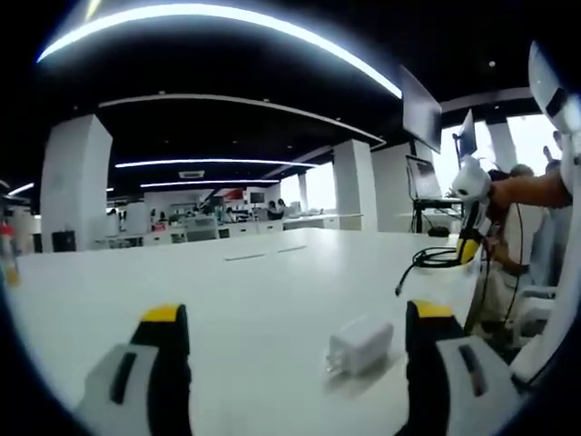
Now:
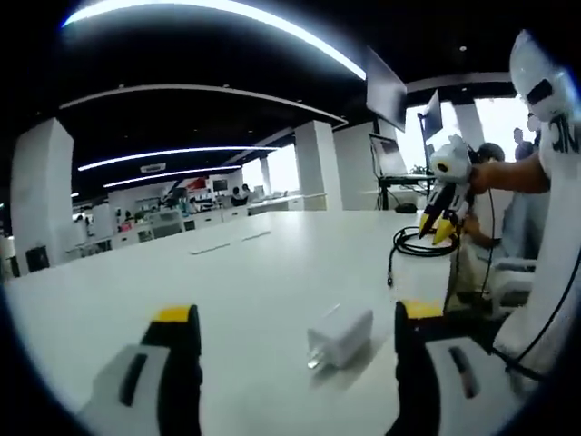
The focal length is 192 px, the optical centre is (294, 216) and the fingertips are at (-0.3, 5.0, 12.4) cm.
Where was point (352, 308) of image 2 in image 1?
[373, 321]
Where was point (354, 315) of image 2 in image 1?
[374, 326]
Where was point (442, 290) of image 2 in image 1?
[462, 309]
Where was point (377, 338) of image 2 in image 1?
[394, 353]
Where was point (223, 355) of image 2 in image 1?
[242, 357]
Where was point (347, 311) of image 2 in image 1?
[368, 323]
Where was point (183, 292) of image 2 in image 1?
[209, 295]
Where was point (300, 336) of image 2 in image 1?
[321, 344]
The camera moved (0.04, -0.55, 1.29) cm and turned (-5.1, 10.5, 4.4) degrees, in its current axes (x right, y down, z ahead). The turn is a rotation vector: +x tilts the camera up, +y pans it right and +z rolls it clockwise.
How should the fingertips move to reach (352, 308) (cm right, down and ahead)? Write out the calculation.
Match in image 1: (373, 321)
Lens distortion: too large to triangulate
Depth by eye ~ 14.0 cm
Right of the camera ~ 4.8 cm
Down from the camera ~ 7.6 cm
From the fingertips = (right, down, depth) - fingertips = (4.8, 7.6, 14.0) - (-0.3, 5.0, 12.4) = (5.1, 2.6, 1.6) cm
Between the fingers? no
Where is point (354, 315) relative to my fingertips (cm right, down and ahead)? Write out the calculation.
Match in image 1: (374, 326)
Lens distortion: too large to triangulate
Depth by eye ~ 13.0 cm
Right of the camera ~ 4.7 cm
Down from the camera ~ 7.7 cm
From the fingertips = (right, down, depth) - fingertips = (4.7, 7.7, 13.0) - (-0.3, 5.0, 12.4) = (5.0, 2.7, 0.6) cm
Between the fingers? no
